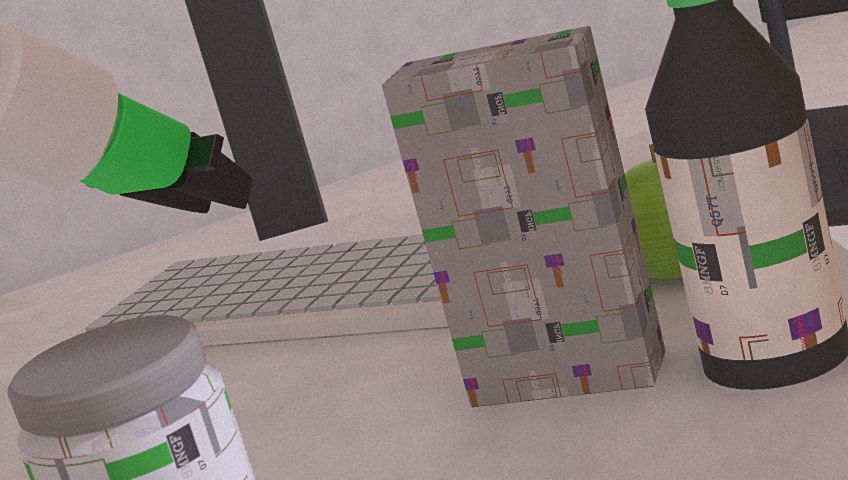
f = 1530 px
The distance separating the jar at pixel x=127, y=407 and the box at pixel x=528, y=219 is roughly 0.27 m.
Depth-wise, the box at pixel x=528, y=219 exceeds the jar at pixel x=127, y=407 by 0.22 m.
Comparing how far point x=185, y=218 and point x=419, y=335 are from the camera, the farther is point x=185, y=218.
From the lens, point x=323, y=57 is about 4.35 m away.
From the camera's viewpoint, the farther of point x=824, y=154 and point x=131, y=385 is point x=824, y=154.
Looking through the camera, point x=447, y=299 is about 0.74 m away.
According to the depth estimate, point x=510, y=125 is 0.70 m from the camera.
